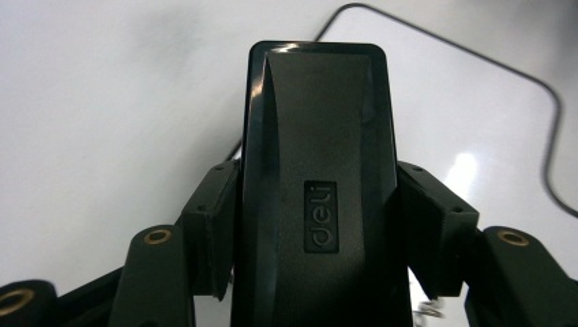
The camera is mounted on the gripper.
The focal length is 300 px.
A string stretched from the eraser at pixel (316, 169) to the point at (49, 120) would measure 180mm.
The depth of the eraser at pixel (316, 169) is 81mm.
From the point at (311, 194) to the point at (415, 175) it is 30mm.
Between the point at (277, 224) and the point at (113, 61), the one lying at greater depth is the point at (113, 61).
The depth of the point at (540, 98) is 193mm.
The range from the camera to the point at (415, 175) is 83mm.
